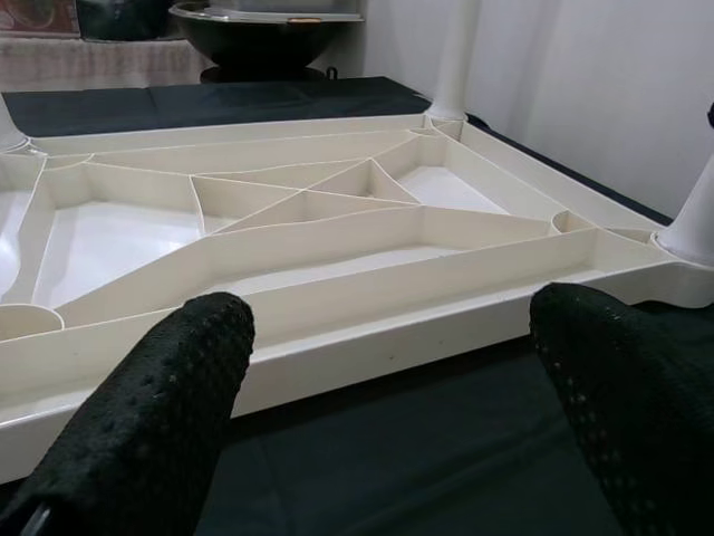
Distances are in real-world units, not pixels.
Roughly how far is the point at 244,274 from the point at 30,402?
0.137 metres

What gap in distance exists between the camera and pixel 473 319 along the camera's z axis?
241 mm

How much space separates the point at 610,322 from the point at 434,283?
20.0cm

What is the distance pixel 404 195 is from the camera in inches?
14.70

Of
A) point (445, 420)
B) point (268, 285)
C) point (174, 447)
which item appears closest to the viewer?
point (174, 447)

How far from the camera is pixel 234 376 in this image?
8.8cm

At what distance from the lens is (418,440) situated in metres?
0.207

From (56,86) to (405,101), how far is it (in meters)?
0.783

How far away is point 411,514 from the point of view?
0.178 meters

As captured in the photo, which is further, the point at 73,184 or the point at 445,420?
the point at 73,184

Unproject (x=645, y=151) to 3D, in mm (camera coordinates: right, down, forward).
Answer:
(280, -115, 448)

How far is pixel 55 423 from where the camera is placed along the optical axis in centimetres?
16.1

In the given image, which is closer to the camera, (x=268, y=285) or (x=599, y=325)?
(x=599, y=325)

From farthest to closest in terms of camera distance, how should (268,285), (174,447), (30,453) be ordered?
(268,285)
(30,453)
(174,447)

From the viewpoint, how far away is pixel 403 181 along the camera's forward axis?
1.466ft

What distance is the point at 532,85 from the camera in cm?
55.5

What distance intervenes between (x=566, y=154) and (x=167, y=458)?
1.838 feet

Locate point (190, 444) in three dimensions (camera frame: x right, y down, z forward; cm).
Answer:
(-2.6, 2.7, 6.8)

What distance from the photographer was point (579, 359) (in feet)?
0.270

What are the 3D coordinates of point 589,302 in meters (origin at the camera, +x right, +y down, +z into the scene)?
(0.042, 0.006, 0.084)

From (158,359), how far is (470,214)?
289 millimetres

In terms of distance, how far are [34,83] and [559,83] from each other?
103.4 centimetres

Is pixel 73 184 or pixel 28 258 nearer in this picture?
pixel 28 258
